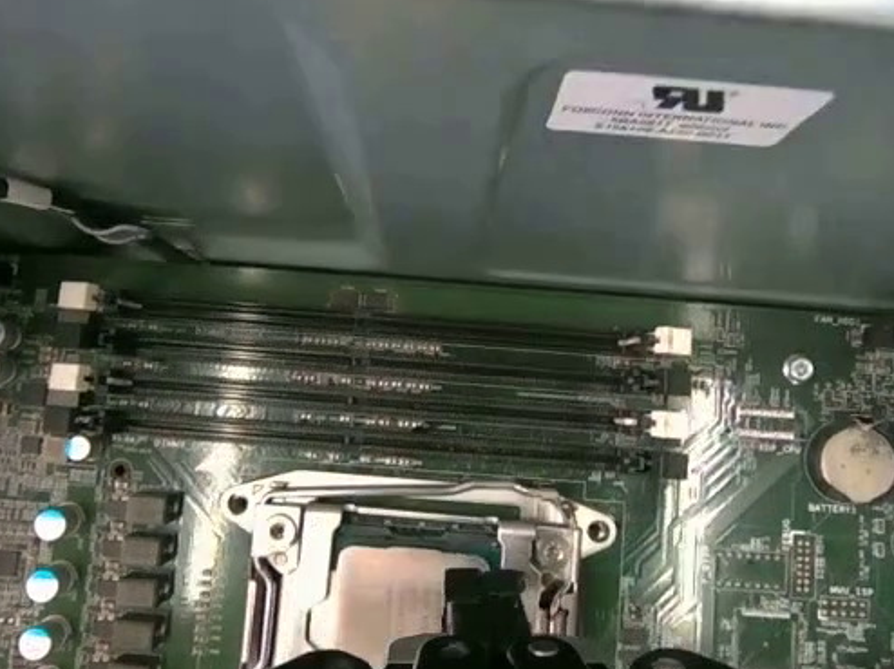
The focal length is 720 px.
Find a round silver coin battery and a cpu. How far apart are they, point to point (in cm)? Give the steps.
Round silver coin battery: at (856, 460), depth ≈ 18.4 cm
Cpu: at (389, 590), depth ≈ 17.7 cm
Difference across the image ≈ 12.4 cm
Depth difference = 18.4 - 17.7 = 0.7 cm
Distance = sqrt(difference across the image^2 + depth difference^2) = sqrt(12.4^2 + 0.7^2) = 12.4 cm
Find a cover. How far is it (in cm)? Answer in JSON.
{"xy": [277, 546], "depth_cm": 18.1}
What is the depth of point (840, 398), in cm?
19.2
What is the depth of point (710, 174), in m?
0.11
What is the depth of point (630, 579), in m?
0.19
